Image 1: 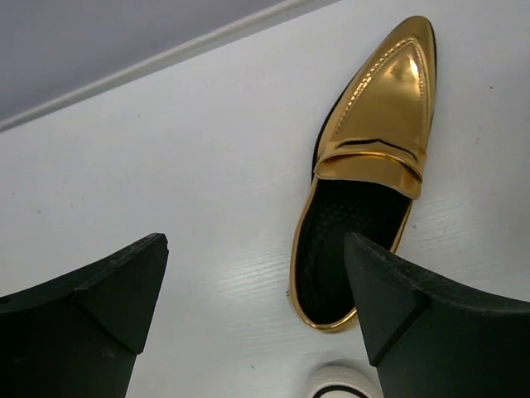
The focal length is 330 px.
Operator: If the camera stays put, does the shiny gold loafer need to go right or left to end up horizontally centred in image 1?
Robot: Left.
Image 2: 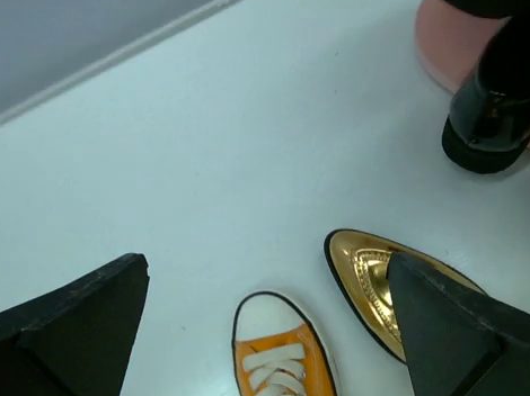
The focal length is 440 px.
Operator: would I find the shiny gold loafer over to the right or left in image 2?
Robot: Right.
